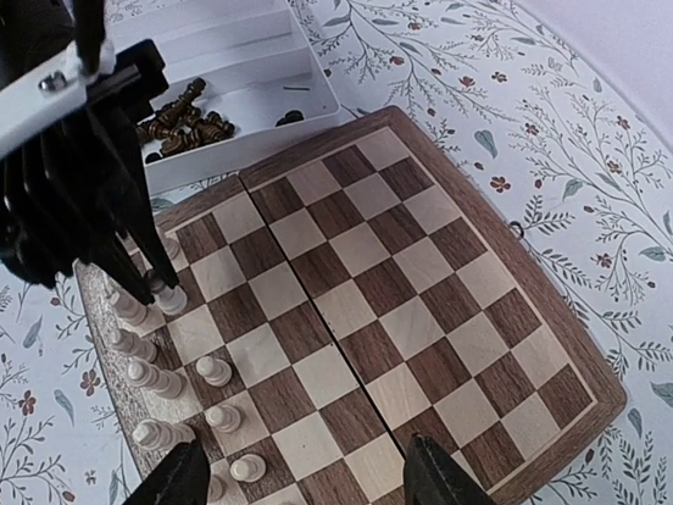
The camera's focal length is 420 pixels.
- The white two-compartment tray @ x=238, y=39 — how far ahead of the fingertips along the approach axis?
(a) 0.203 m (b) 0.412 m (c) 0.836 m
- (b) 0.412 m
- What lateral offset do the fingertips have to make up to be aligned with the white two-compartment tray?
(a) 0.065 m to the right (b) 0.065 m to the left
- (b) 0.065 m to the left
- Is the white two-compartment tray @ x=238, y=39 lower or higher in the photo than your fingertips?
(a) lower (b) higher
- (b) higher
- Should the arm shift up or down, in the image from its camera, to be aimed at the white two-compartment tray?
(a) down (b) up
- (b) up
